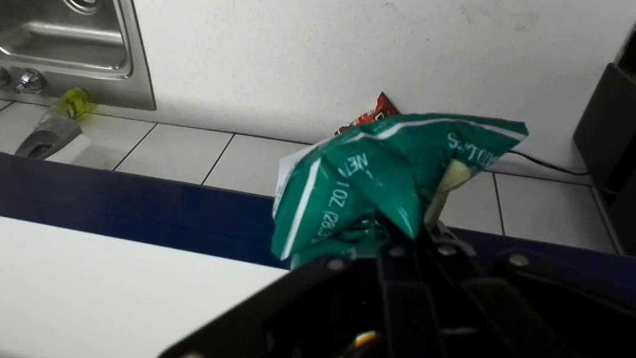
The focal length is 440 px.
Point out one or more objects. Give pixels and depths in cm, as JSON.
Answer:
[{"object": "counter", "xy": [265, 46], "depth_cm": 89.6}, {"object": "red bag", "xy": [380, 108], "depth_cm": 89.4}]

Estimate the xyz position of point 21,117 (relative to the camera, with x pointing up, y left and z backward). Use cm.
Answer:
(14.3, 69.1, -102.8)

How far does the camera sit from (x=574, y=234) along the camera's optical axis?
2.621 ft

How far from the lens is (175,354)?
8.8 cm

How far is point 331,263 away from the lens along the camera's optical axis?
11.9cm

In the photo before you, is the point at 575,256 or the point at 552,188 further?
the point at 552,188

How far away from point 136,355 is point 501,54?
0.746 metres

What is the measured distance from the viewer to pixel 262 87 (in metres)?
0.950

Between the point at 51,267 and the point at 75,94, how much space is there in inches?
30.92

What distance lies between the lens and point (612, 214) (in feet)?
2.481

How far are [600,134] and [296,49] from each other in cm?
58.3

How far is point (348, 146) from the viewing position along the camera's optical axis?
0.460 feet

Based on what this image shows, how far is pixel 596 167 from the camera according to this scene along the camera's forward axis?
0.789m

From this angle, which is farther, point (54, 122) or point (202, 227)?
point (54, 122)

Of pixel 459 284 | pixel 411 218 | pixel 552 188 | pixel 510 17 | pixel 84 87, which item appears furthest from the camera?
pixel 84 87

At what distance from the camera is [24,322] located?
417mm

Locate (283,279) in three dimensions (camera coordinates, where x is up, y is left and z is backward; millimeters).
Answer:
(-26, 9, -114)

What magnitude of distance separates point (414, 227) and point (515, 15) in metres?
0.756
